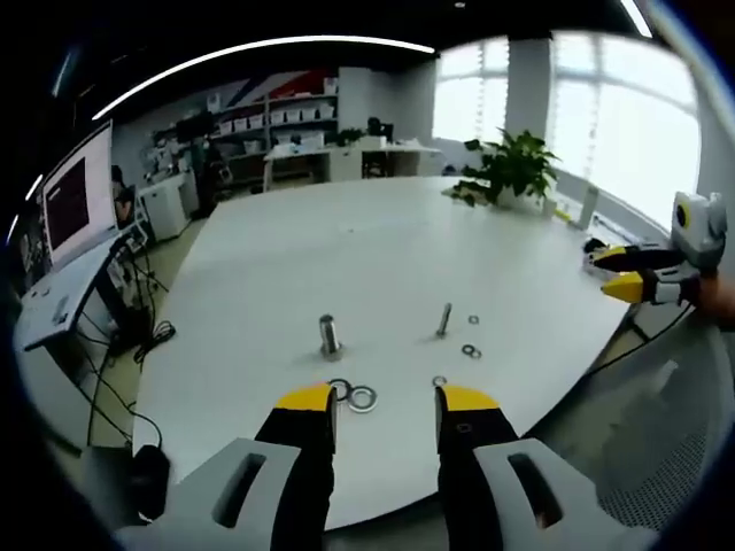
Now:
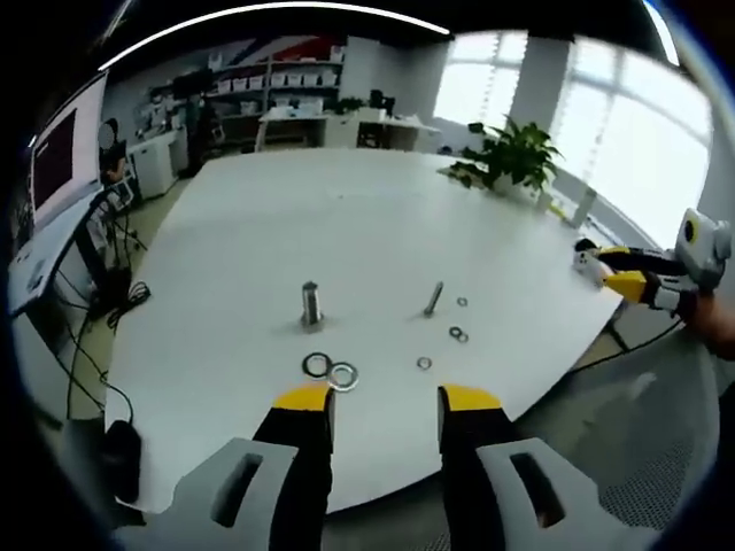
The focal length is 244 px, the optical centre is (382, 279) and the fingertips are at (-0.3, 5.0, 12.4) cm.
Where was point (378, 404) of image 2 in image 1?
[396, 423]
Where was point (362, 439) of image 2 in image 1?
[377, 455]
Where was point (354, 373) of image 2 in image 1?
[373, 395]
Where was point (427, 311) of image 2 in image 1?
[439, 332]
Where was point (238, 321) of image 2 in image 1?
[260, 355]
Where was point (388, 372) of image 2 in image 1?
[405, 393]
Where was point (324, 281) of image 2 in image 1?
[340, 313]
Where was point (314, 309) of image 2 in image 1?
[332, 339]
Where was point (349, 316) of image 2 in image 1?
[366, 344]
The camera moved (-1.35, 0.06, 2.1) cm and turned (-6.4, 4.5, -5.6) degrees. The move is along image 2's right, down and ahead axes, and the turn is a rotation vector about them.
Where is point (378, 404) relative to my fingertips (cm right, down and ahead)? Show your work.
Same point in image 1: (396, 423)
Lens distortion: too large to triangulate
Depth ≈ 23.8 cm
Right of the camera ≈ -0.4 cm
Down from the camera ≈ 13.4 cm
Offset = (right, down, depth) - fingertips = (-0.4, 13.4, 23.8) - (-0.3, 5.0, 12.4) = (-0.1, 8.4, 11.4) cm
Would the fingertips close on that exact spot? no
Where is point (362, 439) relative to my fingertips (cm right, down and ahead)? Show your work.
Same point in image 1: (377, 455)
Lens distortion: too large to triangulate
Depth ≈ 20.6 cm
Right of the camera ≈ -2.0 cm
Down from the camera ≈ 16.0 cm
Offset = (right, down, depth) - fingertips = (-2.0, 16.0, 20.6) - (-0.3, 5.0, 12.4) = (-1.7, 11.0, 8.2) cm
Would the fingertips close on that exact spot? no
